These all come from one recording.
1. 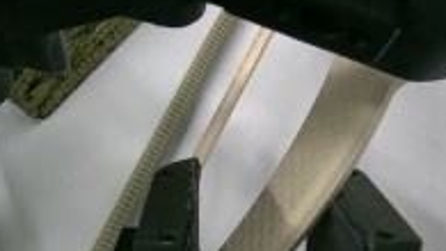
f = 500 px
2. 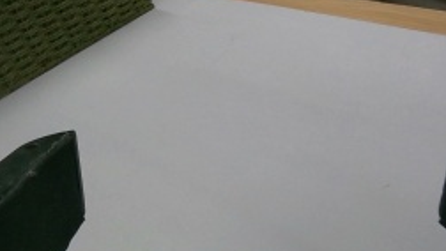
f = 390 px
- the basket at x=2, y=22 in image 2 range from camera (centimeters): 42.2
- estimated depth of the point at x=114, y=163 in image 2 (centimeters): 33.6
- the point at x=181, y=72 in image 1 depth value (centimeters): 22.3
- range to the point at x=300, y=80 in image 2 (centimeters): 38.3
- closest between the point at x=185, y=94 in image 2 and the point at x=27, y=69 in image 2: point at x=185, y=94 in image 2
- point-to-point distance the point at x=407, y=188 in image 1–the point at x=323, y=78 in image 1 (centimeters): 5.5
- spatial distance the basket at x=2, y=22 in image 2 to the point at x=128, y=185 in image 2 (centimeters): 25.6
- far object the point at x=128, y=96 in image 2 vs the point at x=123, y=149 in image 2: point at x=128, y=96 in image 2
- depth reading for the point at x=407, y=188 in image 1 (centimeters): 13.7
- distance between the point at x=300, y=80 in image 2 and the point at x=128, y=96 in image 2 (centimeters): 18.0
